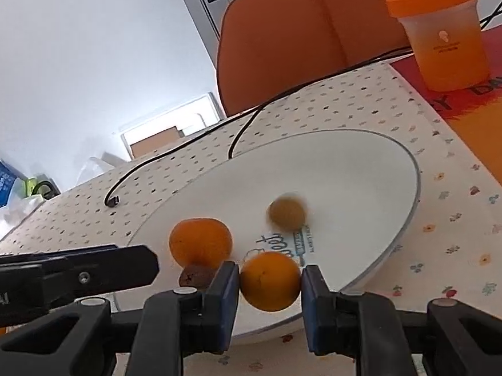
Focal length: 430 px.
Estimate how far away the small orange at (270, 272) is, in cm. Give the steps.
Physical span ≈ 1.9 cm
Edge pixels: (270, 252), (270, 311)
Apparent span = 311 - 252 = 59 px
Distance = focal length · physical span / apparent span = 430 · 1.9 / 59 = 13.8 cm
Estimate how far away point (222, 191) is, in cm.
34.9
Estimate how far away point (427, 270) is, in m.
0.219
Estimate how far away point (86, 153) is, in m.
1.934
